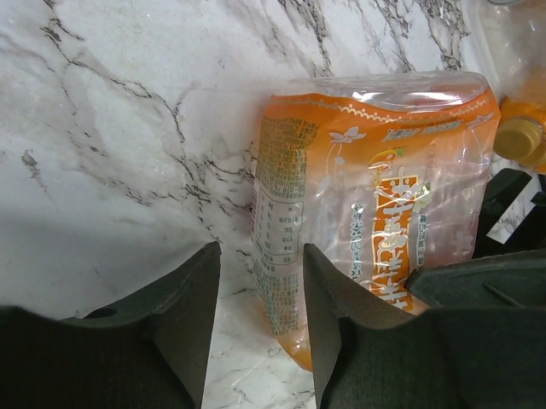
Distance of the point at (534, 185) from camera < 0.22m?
No.
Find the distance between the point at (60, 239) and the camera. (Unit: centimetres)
12.2cm.
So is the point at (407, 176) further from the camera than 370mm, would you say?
No.
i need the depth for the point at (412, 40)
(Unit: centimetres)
24.7cm.
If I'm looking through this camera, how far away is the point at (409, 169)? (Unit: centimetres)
15.3cm.
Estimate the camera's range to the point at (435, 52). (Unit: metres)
0.270m.
